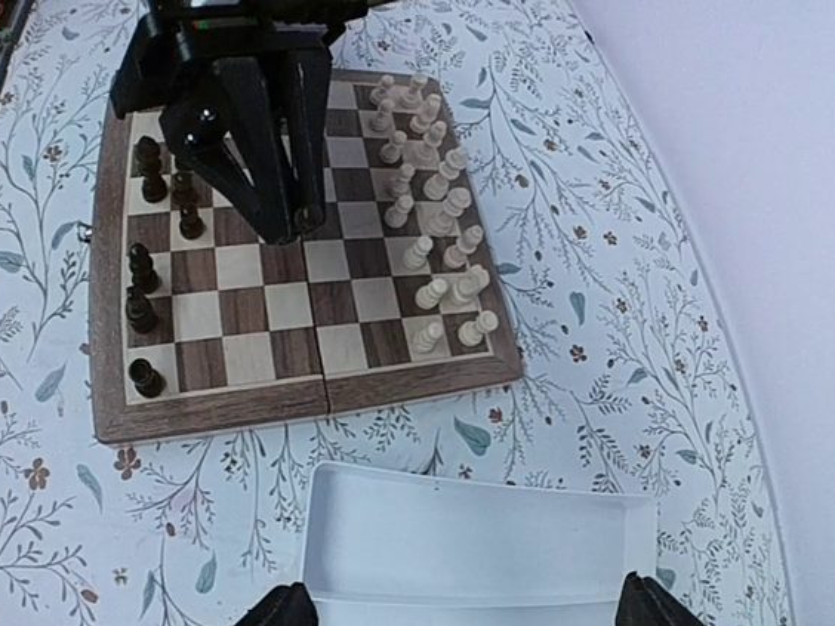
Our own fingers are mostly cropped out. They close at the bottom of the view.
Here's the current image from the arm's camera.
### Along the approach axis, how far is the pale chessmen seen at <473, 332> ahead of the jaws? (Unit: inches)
Something like 9.9in.

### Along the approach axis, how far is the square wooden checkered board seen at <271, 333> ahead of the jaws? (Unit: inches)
Something like 8.2in.

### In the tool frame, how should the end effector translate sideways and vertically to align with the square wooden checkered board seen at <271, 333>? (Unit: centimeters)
The gripper should go 11.3cm left and 2.8cm down.

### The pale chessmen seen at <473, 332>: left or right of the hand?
Right for the pale chessmen seen at <473, 332>.

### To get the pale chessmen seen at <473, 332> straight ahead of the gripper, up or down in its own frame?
Move the gripper down.

